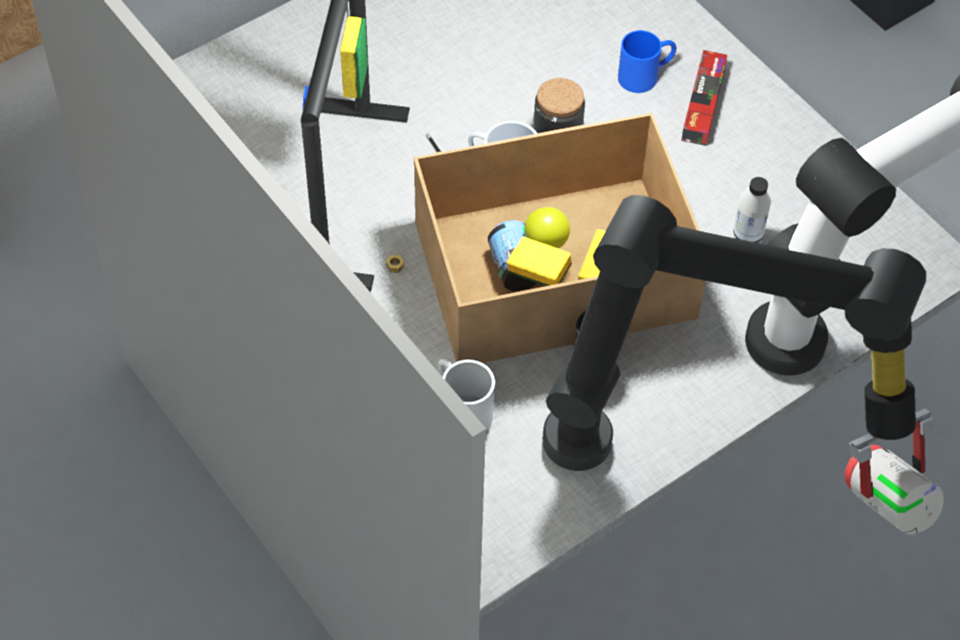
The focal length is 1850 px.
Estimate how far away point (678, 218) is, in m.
2.97
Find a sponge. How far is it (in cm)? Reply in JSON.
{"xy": [353, 57], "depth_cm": 289.8}
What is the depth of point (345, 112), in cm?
321.0
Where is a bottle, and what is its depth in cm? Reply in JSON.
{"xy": [753, 211], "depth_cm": 298.6}
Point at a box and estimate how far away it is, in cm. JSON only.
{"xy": [704, 98], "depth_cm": 320.6}
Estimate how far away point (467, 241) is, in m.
3.06
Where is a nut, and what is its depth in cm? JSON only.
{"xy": [394, 260], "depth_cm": 303.7}
